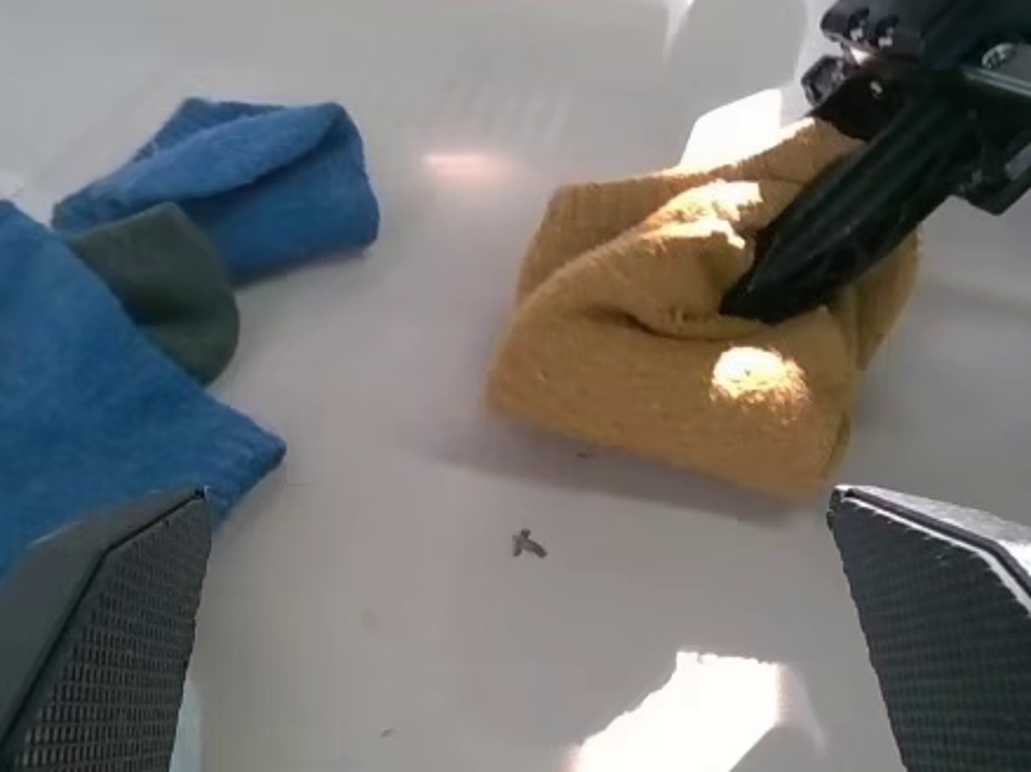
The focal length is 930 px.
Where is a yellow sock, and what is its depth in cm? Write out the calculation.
Pixel: (684, 332)
Opposite edges: (659, 460), (756, 148)
Apparent size = √((756 - 659)² + (460 - 148)²) = 327 px
Real size ≈ 8.1 cm
Distance from the camera = focal length · real size / apparent size = 930 · 8.1 / 327 = 23.0 cm
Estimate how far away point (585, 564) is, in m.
0.205
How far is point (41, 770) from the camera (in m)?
0.062
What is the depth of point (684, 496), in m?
0.216
